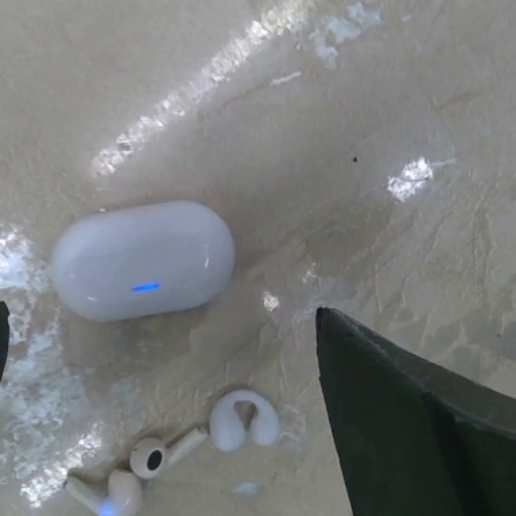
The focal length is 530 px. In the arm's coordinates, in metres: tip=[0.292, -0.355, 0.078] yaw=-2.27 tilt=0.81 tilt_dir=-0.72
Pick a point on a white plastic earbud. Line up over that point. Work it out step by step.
White plastic earbud: at (227, 426)
Going straight down, the gripper lands at: (163, 293)
Gap right in the picture ≈ 0.025 m
Gap up in the picture ≈ -0.055 m
Picture right, in the arm's axes = (cos(yaw), sin(yaw)) = (cos(-2.27), sin(-2.27)) = (-0.644, -0.765)
Picture up, in the arm's axes = (-sin(yaw), cos(yaw)) = (0.765, -0.644)
Move = gap right × picture right + gap up × picture up = 0.025 × (-0.644, -0.765) + (-0.055) × (0.765, -0.644) = (-0.058, 0.016) m
Target = tip + move = (0.292, -0.355) + (-0.058, 0.016) = (0.234, -0.339) m
Length of the move = √((-0.058)² + 0.016²) = 0.060 m
Lined up already (within 0.02 m)? 0.060 ≥ 0.02, so no
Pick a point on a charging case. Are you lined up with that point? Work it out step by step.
Charging case: at (160, 258)
Going straight down, the gripper lands at: (163, 293)
Gap right in the picture ≈ 0.000 m
Gap up in the picture ≈ 0.013 m
Picture right, in the arm's axes = (cos(yaw), sin(yaw)) = (cos(-2.27), sin(-2.27)) = (-0.644, -0.765)
Picture up, in the arm's axes = (-sin(yaw), cos(yaw)) = (0.765, -0.644)
Move = gap right × picture right + gap up × picture up = 0.000 × (-0.644, -0.765) + 0.013 × (0.765, -0.644) = (0.010, -0.008) m
Target = tip + move = (0.292, -0.355) + (0.010, -0.008) = (0.302, -0.363) m
Length of the move = √(0.010² + (-0.008)²) = 0.013 m
Lined up (within 0.02 m)? 0.013 < 0.02, so yes
